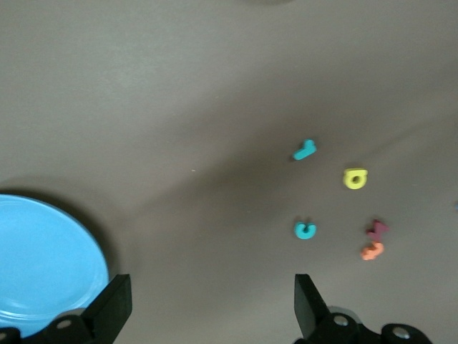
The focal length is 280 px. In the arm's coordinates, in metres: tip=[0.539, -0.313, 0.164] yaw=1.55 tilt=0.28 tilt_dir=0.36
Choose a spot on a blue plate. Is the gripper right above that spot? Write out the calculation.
Blue plate: pixel (53, 264)
Spot straight below the gripper: (205, 179)
Error right in the picture: about -0.187 m
Error up in the picture: about -0.094 m
Picture right, in the arm's axes = (cos(yaw), sin(yaw)) = (cos(1.55), sin(1.55)) = (0.021, 1.000)
Picture up, in the arm's axes = (-sin(yaw), cos(yaw)) = (-1.000, 0.021)
Move = error right * picture right + error up * picture up = -0.187 * (0.021, 1.000) + (-0.094) * (-1.000, 0.021) = (0.090, -0.189) m
Goal = tip + move = (0.539, -0.313) + (0.090, -0.189) = (0.629, -0.502) m
Distance to move = sqrt(0.090^2 + (-0.189)^2) = 0.209 m
Lined up (within 0.02 m)? 0.209 >= 0.02, so no
